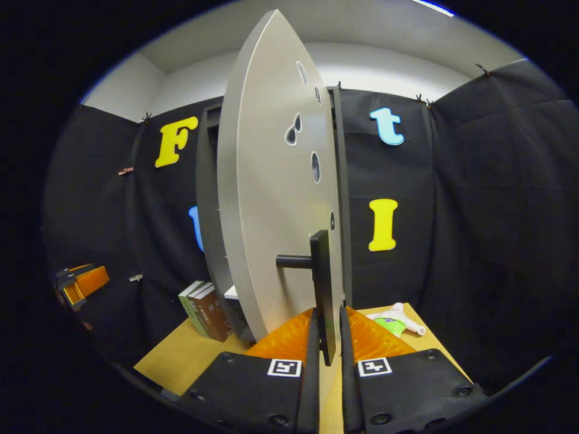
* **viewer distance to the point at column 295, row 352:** 7.3 cm
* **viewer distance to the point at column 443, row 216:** 81.3 cm
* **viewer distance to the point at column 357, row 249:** 95.4 cm
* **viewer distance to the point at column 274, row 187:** 14.5 cm
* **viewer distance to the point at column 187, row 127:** 86.2 cm
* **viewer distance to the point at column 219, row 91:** 89.7 cm
